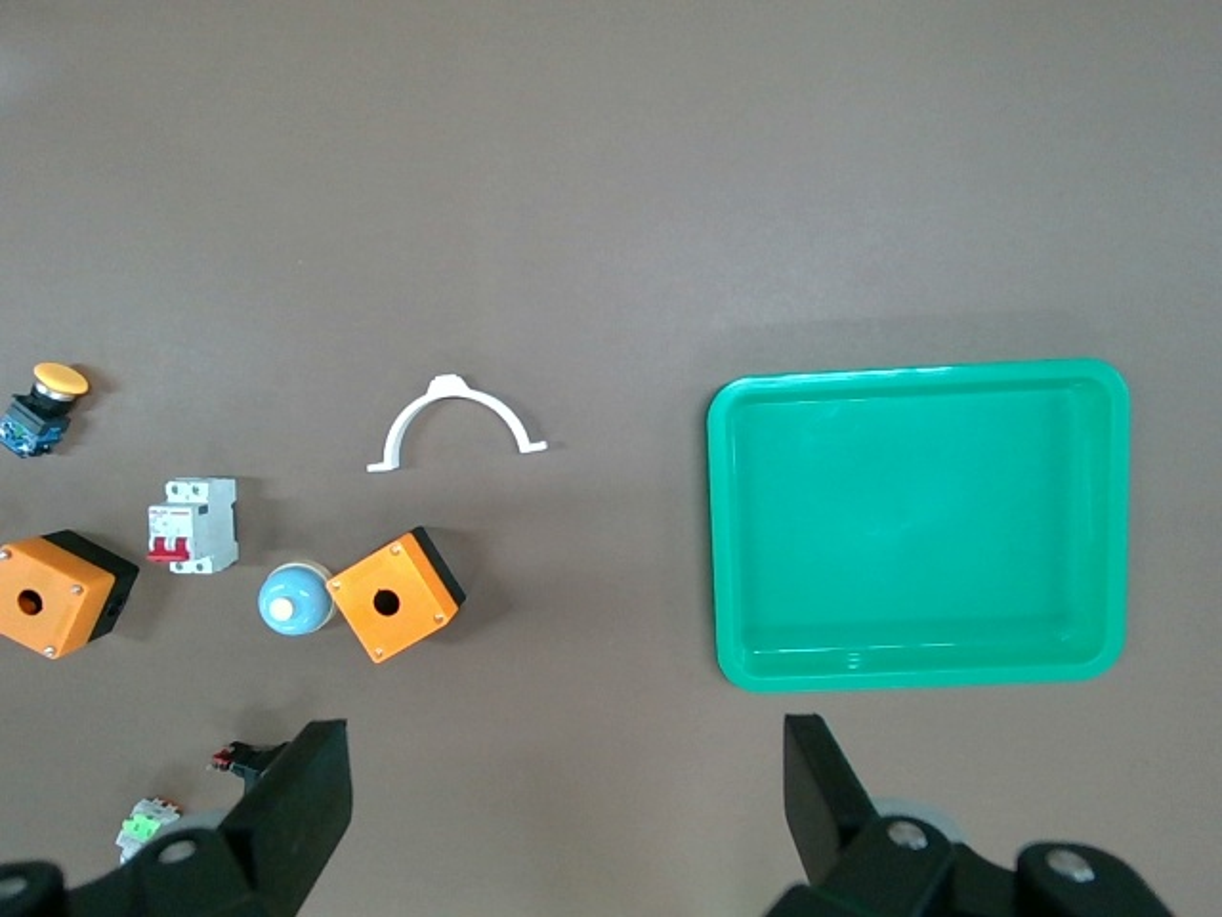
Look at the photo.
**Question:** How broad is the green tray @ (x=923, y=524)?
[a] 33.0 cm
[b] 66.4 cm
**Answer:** [a]

